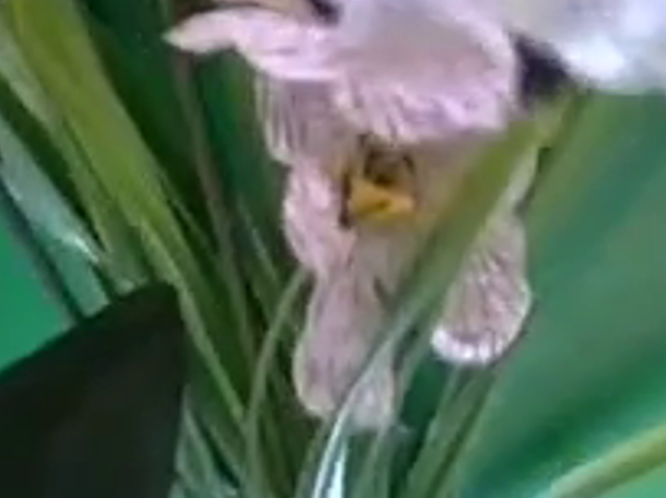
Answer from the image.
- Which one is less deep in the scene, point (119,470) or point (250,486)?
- Point (119,470).
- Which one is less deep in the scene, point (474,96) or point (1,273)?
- Point (474,96).
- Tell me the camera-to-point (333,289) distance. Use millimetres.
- 107 millimeters.
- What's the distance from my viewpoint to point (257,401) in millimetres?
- 120 millimeters.
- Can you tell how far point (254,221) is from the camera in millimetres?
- 120 millimeters.
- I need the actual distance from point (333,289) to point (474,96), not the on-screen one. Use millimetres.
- 25 millimeters.
